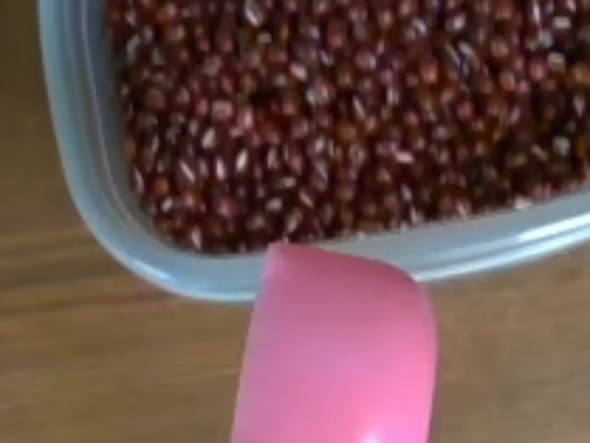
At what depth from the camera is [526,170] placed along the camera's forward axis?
9.95 inches

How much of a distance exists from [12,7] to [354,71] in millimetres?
137

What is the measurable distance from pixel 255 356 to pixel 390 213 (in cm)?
14.6

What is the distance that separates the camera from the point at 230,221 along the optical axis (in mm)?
249

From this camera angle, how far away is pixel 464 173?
253 mm

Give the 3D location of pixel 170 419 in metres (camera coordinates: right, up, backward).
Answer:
(-0.041, -0.066, -0.298)

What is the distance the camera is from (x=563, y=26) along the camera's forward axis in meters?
0.257

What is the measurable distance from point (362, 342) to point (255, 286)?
12.0cm

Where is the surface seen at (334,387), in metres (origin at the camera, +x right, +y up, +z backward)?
(0.004, -0.020, -0.107)

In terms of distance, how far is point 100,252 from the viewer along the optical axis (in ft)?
1.007

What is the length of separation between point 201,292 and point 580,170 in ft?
0.347

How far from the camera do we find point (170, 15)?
0.257 m

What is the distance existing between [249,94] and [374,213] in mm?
47

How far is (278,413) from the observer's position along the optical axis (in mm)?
105

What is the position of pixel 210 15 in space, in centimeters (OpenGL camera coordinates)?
(-2.4, 5.6, -25.7)

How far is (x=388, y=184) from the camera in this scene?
0.824 feet

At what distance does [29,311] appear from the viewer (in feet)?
1.006
